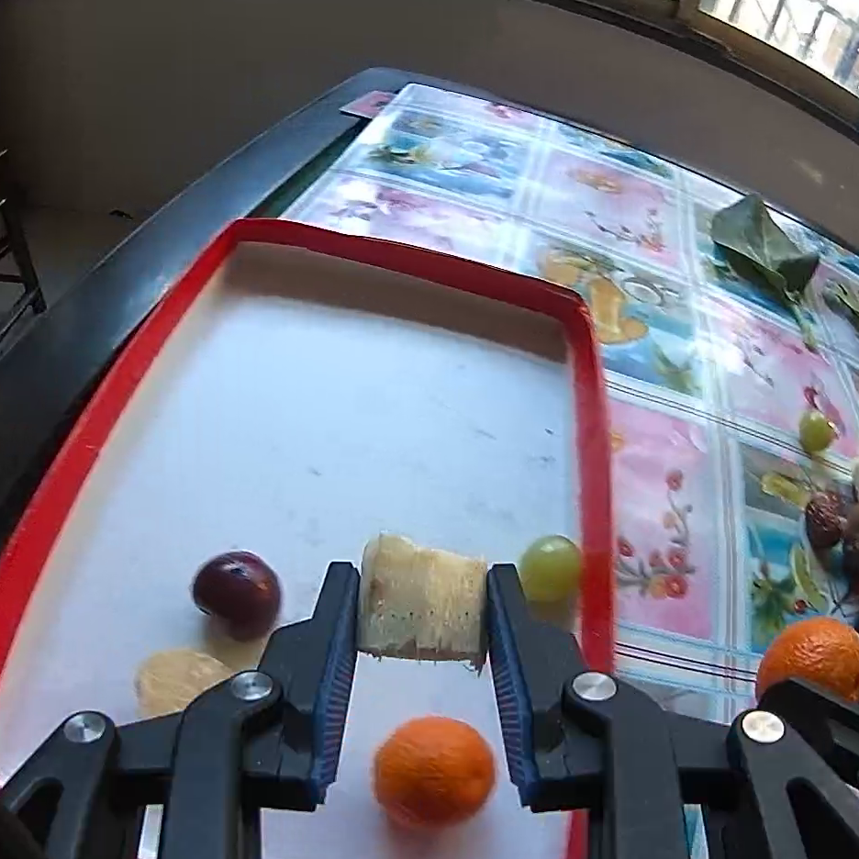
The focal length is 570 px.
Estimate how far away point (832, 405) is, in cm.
32.9
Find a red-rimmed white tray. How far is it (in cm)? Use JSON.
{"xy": [318, 390], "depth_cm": 25.3}
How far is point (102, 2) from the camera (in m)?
0.98
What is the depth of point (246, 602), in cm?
16.7
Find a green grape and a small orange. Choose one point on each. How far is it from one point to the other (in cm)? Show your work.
Green grape: pixel (548, 564), depth ≈ 19.6 cm
Small orange: pixel (436, 767), depth ≈ 13.2 cm
Gap in the image plane ≈ 5.9 cm
Depth gap = 19.6 − 13.2 = 6.4 cm
Straight-line distance = √(gap in the image plane² + depth gap²) = √(5.9² + 6.4²) = 8.7 cm
